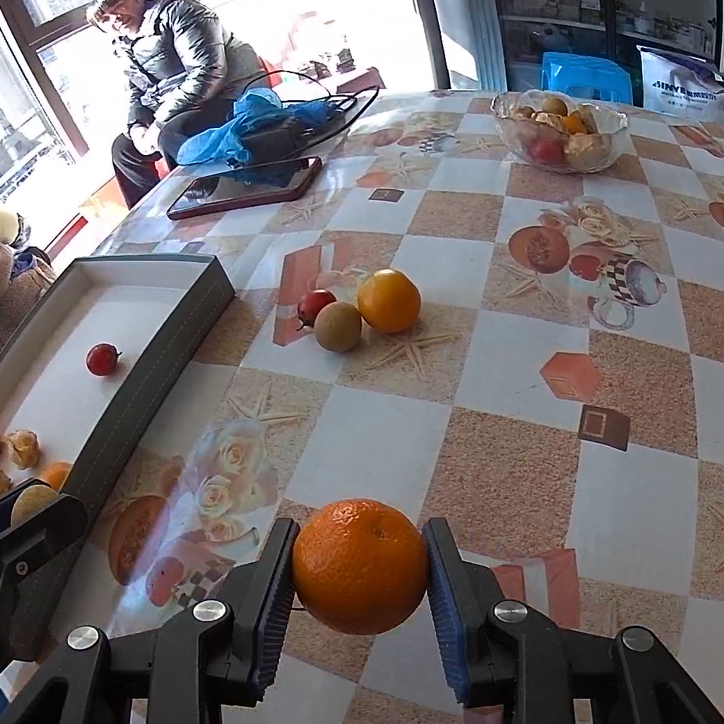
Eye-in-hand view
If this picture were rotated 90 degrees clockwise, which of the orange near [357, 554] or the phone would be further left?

the orange

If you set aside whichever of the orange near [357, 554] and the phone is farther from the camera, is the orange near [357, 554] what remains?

yes

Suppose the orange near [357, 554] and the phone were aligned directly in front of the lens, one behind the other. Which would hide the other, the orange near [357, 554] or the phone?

the orange

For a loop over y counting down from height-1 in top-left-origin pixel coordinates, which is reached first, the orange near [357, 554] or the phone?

the orange

